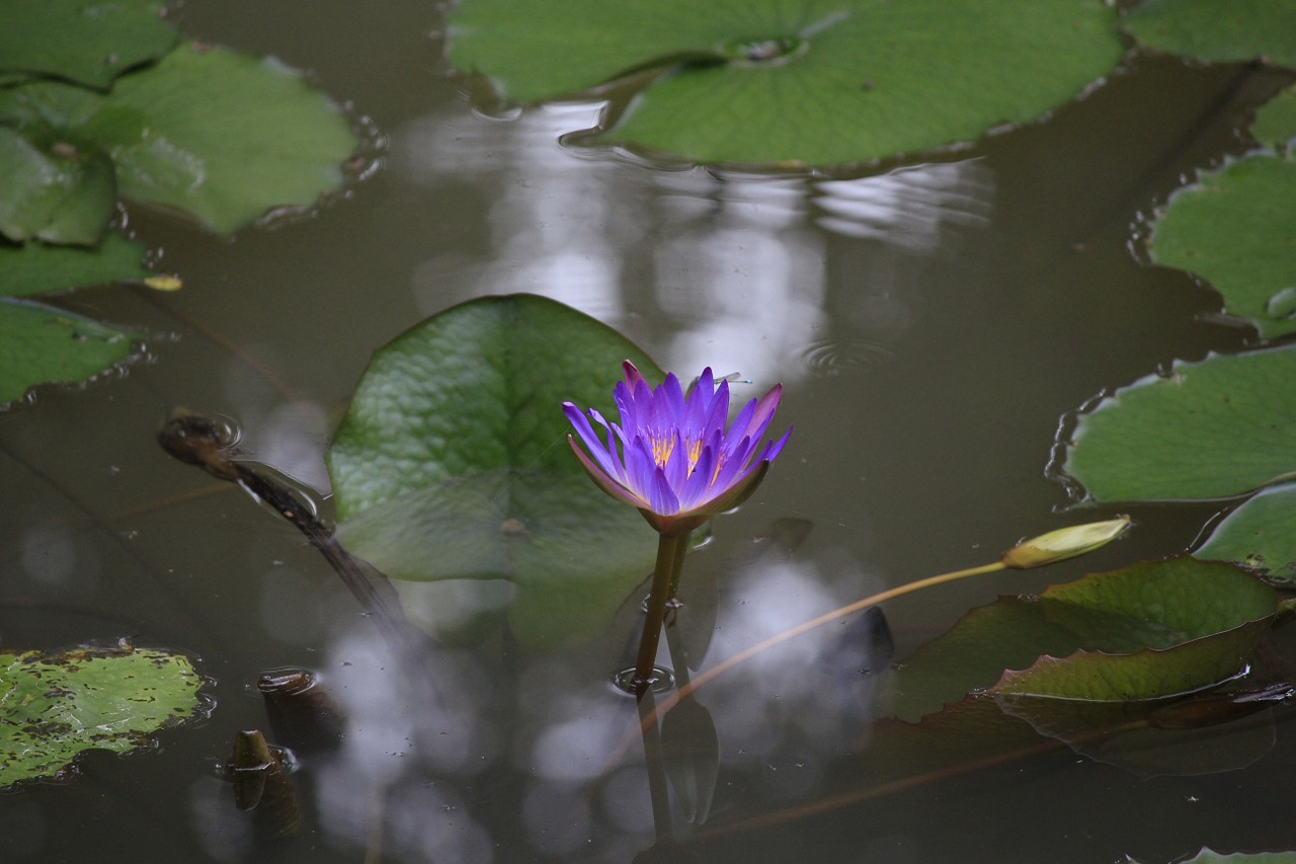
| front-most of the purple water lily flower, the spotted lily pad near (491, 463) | purple water lily flower |
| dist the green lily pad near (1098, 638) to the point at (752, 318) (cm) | 32.8 |
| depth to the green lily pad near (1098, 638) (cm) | 76.6 |
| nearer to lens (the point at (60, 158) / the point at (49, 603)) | point at (49, 603) |
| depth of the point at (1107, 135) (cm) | 117.0 |
